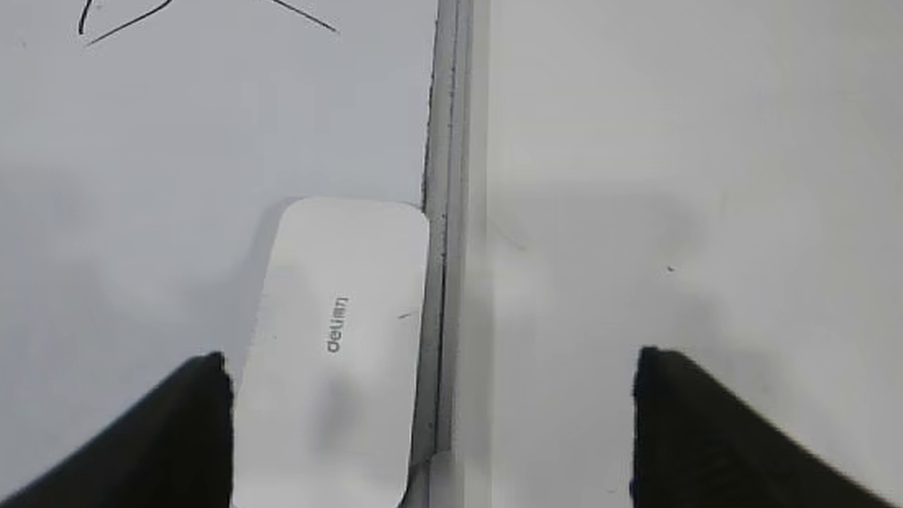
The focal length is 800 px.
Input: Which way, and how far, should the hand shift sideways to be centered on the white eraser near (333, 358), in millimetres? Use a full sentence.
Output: Lining my fingers up with the white eraser near (333, 358) takes a sideways move of 32 millimetres to the left.
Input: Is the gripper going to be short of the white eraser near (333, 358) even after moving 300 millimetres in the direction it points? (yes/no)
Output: No.
